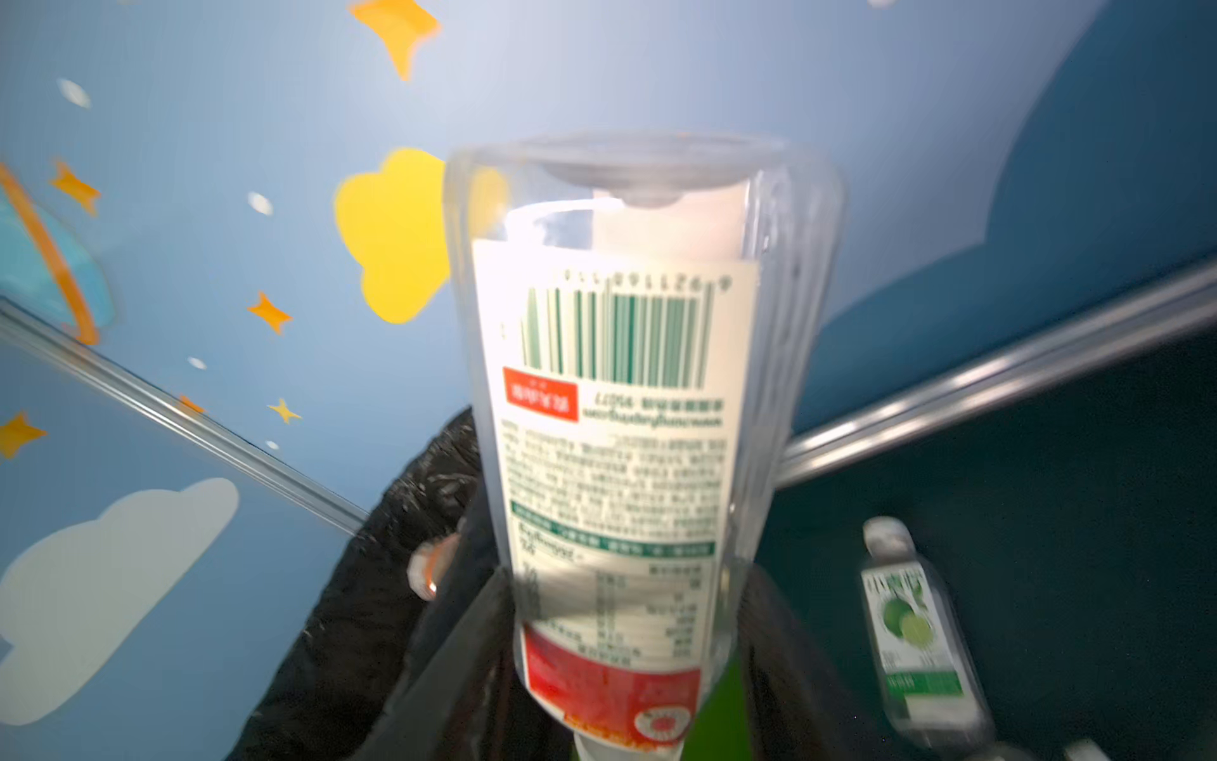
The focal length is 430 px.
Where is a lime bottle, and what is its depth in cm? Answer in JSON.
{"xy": [935, 706], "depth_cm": 32.6}
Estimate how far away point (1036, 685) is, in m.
0.322
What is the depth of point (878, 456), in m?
0.513
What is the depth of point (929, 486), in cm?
45.6
